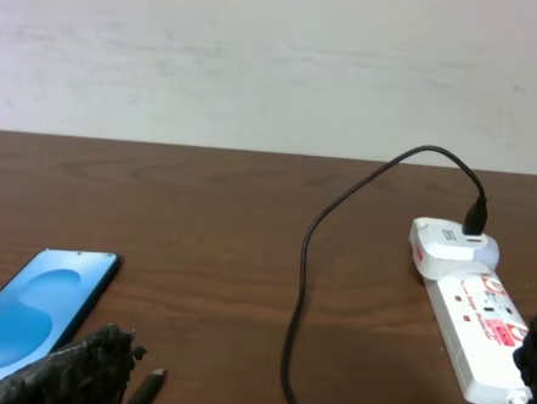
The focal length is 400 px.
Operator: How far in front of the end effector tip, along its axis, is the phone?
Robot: 15.5 cm.
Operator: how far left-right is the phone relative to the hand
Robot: 21.3 cm to the left.
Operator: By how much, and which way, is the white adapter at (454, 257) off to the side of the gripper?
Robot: 11.8 cm to the right.
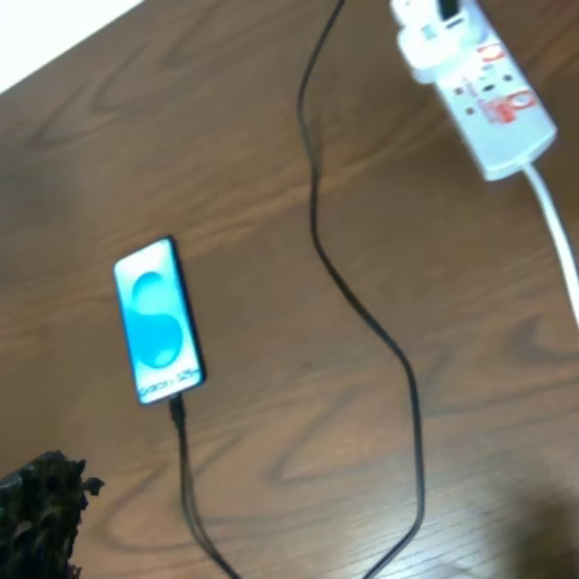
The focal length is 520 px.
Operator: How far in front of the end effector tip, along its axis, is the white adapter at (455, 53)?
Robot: 40.3 cm.
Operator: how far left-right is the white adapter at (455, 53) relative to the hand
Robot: 11.3 cm to the right.
